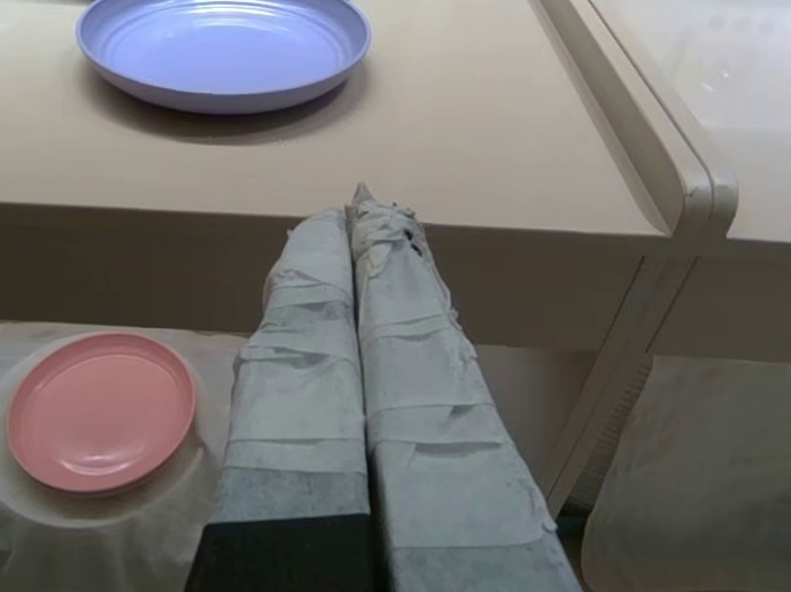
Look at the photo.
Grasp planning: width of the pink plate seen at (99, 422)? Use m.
0.19 m wide.
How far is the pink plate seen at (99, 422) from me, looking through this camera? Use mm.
Around 758 mm.
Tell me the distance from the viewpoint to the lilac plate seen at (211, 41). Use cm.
Roughly 52 cm.
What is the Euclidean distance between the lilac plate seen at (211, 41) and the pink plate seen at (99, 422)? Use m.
Best guess: 0.42 m.
